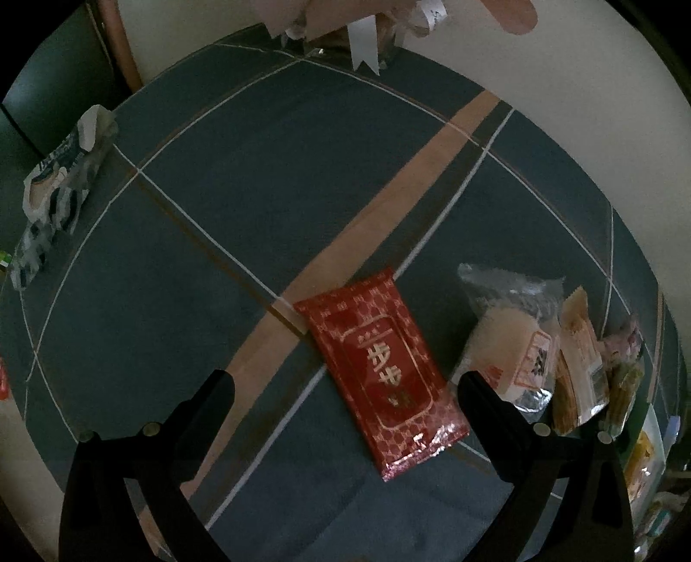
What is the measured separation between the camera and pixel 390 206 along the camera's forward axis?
0.170m

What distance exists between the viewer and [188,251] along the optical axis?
15.1 cm

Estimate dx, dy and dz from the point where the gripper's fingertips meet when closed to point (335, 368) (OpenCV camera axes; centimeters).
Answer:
(-0.4, 0.4, 0.5)

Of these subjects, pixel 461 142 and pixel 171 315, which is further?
pixel 461 142

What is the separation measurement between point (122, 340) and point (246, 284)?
0.102 meters

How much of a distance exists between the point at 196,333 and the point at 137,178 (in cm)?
15.8

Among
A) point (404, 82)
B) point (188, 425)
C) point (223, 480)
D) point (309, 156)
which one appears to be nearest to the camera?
point (188, 425)

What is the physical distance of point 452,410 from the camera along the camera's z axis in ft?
0.438

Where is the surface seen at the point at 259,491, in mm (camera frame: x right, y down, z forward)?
(-50, 116, 119)

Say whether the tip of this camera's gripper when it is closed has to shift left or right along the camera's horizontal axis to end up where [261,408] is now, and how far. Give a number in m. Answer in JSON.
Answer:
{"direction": "left", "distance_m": 0.046}

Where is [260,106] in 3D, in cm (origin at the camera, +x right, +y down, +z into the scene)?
(-7.6, -17.2, 18.8)

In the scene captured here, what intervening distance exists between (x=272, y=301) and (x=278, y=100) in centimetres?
19.0

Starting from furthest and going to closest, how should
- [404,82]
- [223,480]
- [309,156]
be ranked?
[404,82] > [309,156] > [223,480]

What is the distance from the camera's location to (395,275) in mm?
159

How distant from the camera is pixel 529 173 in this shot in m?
0.197

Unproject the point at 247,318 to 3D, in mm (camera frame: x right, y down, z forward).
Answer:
(-55, 13, 144)

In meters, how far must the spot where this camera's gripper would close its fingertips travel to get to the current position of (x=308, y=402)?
0.031

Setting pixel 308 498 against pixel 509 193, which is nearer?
pixel 308 498

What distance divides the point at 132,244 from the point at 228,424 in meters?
0.146

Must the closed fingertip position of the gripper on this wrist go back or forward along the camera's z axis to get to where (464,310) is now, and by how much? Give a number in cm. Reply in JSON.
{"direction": "forward", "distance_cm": 2.6}

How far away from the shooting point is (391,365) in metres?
0.137

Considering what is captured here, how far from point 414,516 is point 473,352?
0.115 meters

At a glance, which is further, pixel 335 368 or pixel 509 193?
pixel 509 193

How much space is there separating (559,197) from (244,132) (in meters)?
0.311

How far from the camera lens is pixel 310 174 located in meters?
0.171

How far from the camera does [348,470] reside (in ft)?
0.418

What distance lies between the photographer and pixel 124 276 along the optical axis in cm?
14.2
